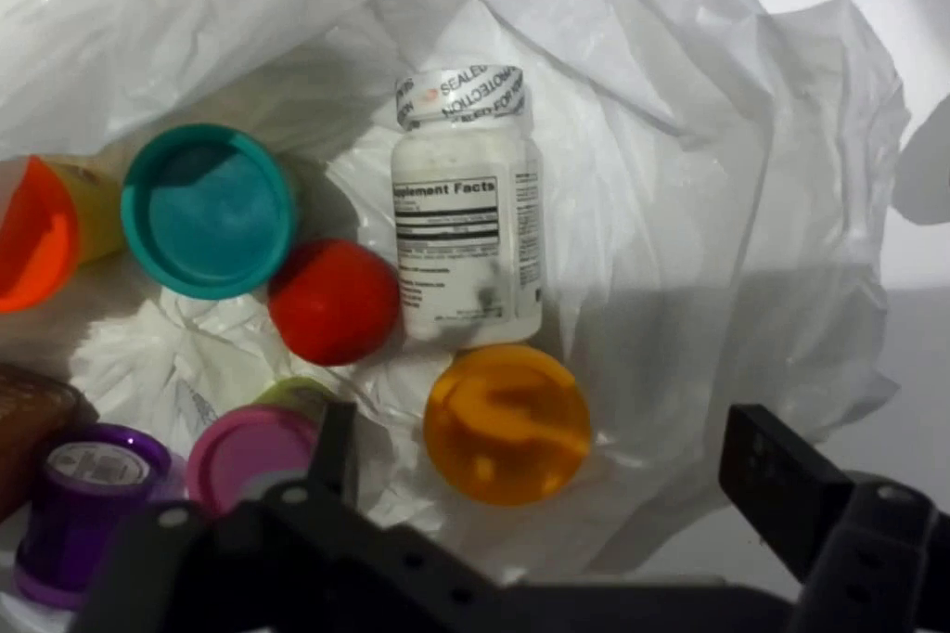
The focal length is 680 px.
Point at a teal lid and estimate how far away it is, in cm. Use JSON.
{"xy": [208, 210], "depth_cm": 20.0}
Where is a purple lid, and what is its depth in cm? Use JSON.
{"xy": [104, 470], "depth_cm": 25.3}
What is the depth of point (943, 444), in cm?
25.5
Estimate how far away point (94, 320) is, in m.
0.26
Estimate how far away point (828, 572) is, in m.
0.09
